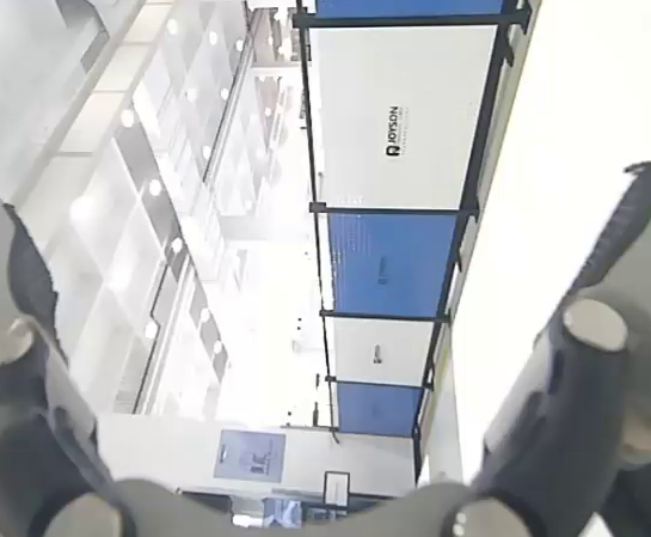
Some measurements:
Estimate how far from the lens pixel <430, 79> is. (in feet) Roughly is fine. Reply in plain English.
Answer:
Looks like 9 feet.
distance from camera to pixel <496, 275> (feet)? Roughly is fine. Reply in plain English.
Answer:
It's 2 feet away.
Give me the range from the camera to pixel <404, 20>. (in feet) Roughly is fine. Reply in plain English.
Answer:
Around 8 feet.
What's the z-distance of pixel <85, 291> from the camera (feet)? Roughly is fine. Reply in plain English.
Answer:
18 feet.
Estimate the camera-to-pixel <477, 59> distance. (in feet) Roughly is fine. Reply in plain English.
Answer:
Somewhere near 8 feet.
